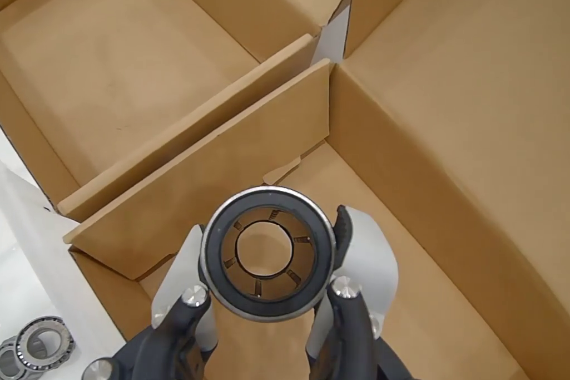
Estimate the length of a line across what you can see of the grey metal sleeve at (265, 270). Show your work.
Physical span ≈ 5.5 cm
Endpoints: (259, 322), (276, 186)
Span in the image = sqrt((276 - 259)^2 + (322 - 186)^2) = 137 px
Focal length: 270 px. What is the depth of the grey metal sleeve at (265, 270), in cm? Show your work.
Distance = focal length * physical span / span in the image = 270 * 5.5 / 137 = 10.8 cm
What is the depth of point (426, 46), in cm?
14.8
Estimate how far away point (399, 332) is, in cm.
20.3
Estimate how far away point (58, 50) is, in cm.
25.2
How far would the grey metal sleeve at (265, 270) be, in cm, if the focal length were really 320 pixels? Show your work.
Distance = focal length * physical span / span in the image = 320 * 5.5 / 137 = 12.8 cm
